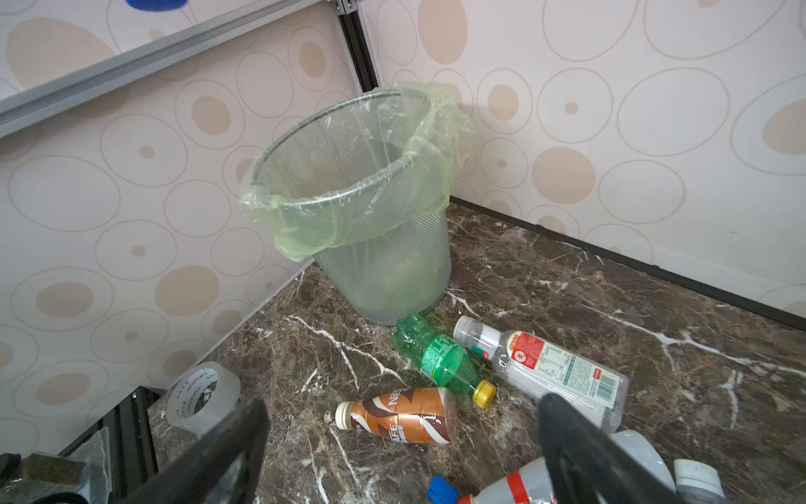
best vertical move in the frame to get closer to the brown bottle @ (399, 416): down
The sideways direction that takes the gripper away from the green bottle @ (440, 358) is left.
